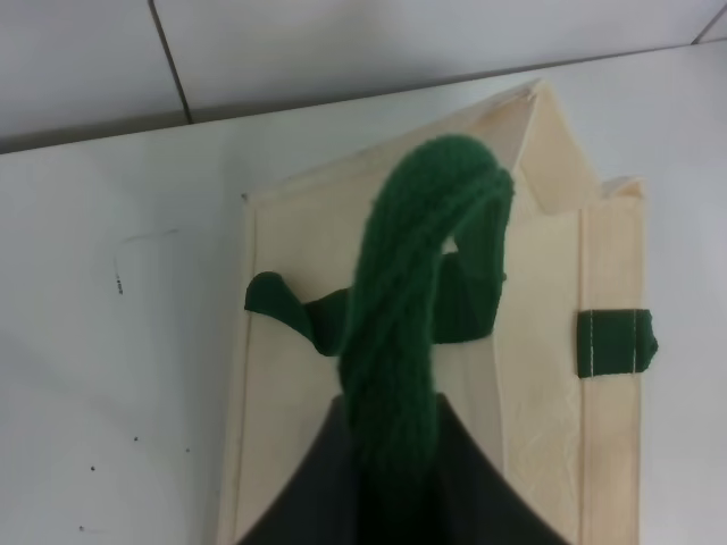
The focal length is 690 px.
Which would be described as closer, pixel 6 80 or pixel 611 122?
pixel 6 80

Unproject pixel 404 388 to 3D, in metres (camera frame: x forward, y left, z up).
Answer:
(0.089, -0.005, -0.014)

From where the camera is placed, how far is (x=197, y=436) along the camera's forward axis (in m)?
0.448

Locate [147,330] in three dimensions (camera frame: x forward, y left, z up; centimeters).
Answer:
(46.1, 14.8, -3.6)

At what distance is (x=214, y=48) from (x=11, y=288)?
20.7cm

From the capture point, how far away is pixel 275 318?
441 mm

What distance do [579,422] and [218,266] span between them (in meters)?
0.265

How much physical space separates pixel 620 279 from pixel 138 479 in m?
0.349

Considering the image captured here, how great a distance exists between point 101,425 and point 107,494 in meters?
0.043

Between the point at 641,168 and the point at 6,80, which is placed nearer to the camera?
the point at 6,80

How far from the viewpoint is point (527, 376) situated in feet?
1.470

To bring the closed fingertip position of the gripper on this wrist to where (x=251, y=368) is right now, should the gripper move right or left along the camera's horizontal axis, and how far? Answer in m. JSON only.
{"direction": "left", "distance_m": 0.081}

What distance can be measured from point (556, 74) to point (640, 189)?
0.112m

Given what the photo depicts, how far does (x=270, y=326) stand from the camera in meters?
0.452

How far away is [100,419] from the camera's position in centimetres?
44.6

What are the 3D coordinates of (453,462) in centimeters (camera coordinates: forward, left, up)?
(9.5, -1.2, -2.6)

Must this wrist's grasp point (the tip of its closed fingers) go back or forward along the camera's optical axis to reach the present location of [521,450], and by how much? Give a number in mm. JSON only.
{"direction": "forward", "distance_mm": 313}

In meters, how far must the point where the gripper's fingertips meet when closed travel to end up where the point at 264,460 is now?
0.333

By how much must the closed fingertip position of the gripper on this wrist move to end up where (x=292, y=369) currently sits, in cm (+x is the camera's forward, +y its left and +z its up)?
(31.6, 5.3, -2.9)

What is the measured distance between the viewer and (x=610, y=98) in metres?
0.535

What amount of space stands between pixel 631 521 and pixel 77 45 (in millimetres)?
456

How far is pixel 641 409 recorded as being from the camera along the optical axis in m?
0.481

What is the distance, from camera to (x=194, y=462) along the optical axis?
1.458 feet

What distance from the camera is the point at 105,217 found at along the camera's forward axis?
1.566 ft
